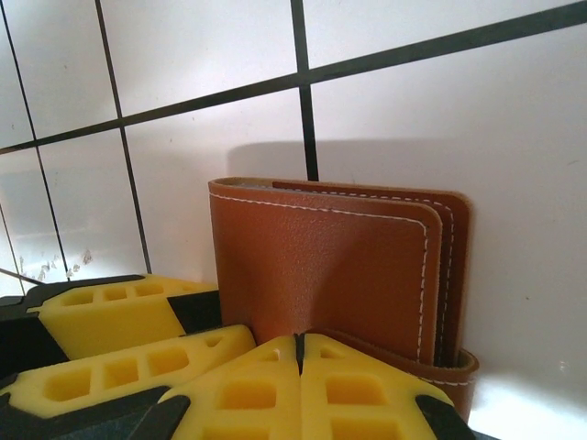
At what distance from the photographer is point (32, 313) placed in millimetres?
115

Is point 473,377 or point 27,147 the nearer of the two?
point 473,377

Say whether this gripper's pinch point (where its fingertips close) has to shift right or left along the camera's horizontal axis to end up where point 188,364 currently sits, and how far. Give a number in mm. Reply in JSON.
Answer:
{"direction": "left", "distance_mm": 32}

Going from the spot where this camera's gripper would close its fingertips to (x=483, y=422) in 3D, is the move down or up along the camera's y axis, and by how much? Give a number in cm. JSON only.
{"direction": "down", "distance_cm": 1.8}

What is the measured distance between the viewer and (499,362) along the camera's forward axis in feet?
0.291

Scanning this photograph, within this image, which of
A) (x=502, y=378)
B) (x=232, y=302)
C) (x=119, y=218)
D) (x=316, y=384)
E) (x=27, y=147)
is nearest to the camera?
(x=316, y=384)

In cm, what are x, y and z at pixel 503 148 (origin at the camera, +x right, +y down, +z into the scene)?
(4.6, -1.7, 7.8)

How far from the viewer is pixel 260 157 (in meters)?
0.119

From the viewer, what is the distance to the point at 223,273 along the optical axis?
0.122 metres

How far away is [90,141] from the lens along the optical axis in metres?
0.181

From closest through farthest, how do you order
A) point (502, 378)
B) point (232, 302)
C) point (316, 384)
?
point (316, 384) → point (502, 378) → point (232, 302)

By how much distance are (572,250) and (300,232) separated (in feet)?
0.197

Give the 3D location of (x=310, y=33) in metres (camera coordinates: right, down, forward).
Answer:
(0.005, -0.052, 0.099)

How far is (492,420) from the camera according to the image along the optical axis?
0.093 m

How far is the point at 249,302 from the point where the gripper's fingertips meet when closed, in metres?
0.029

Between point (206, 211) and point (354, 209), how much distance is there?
0.074 meters

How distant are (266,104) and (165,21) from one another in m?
0.055

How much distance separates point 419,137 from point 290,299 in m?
0.055

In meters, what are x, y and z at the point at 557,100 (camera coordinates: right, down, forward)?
(0.052, -0.024, 0.071)

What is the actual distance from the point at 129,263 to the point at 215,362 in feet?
0.357

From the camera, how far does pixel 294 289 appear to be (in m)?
0.101

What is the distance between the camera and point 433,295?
0.255 ft

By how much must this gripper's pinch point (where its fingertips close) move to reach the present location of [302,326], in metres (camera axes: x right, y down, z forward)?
(0.000, -0.005, 0.010)

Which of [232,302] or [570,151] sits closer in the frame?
[570,151]

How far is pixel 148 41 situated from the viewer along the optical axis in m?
0.138

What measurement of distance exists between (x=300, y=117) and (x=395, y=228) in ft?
0.155

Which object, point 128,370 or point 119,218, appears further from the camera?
point 119,218
